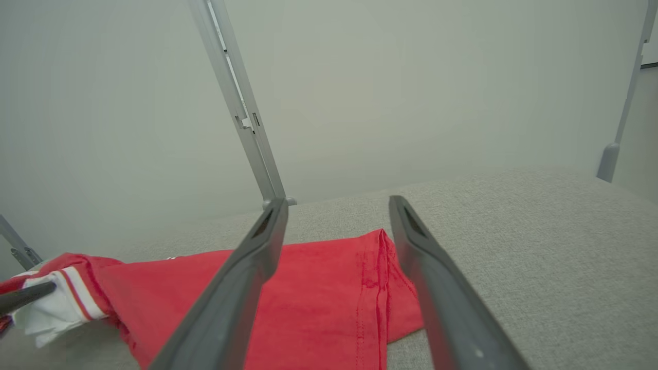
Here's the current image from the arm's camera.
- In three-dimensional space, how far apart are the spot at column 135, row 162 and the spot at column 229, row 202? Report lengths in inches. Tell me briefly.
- roughly 11.6 in
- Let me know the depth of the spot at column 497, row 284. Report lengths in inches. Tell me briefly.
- 8.8 in.
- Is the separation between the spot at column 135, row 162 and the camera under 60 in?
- Yes.
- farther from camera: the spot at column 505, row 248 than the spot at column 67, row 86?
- No.
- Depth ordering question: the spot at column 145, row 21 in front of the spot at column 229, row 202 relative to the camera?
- Yes.
